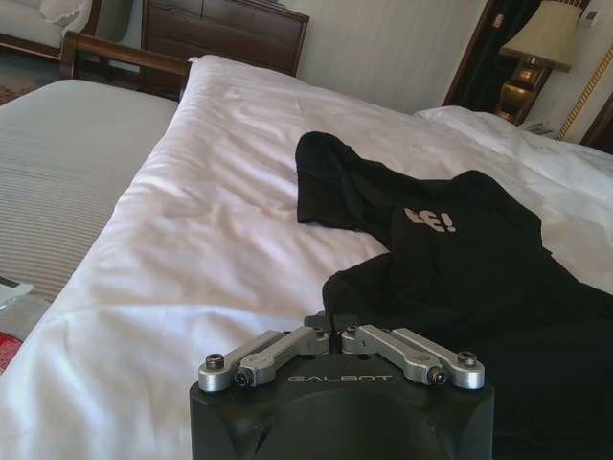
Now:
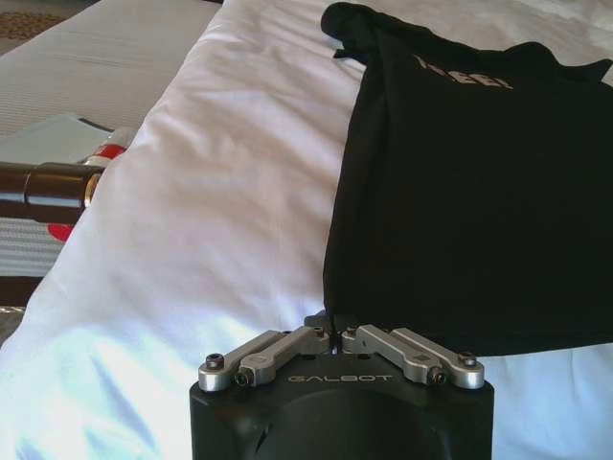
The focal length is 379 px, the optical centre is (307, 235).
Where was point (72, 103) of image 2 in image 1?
out of view
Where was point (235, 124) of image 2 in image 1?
[164, 373]
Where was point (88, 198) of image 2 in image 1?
out of view
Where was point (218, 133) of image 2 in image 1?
[138, 401]
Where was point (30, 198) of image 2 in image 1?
out of view
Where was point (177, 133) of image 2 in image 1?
[75, 405]
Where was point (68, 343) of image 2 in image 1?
out of view
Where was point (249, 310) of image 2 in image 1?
out of view
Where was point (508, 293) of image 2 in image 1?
out of view
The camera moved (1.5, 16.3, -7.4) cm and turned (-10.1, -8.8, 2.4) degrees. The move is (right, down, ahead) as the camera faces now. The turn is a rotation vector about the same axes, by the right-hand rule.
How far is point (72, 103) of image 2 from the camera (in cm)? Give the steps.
Match in image 1: out of view, so can't triangulate
Estimated depth ≈ 71.2 cm
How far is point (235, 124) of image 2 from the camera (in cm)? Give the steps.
Match in image 1: (164, 373)
Lens distortion: small
Without the rotation = (164, 373) rotated by (10.1, 8.8, -2.4) degrees = (236, 301)
Disparity in y = 301 − 124 = 177 px
Pixels from centre = 301 − 235 = 66 px
Depth = (focal length × move down − pixels from centre × move ahead) ÷ disparity = (379 × 16.3 − 66 × (-7.4)) ÷ 177 = (6177.7 − (-488.4)) ÷ 177 = 6666.1 ÷ 177 = 37.7 cm
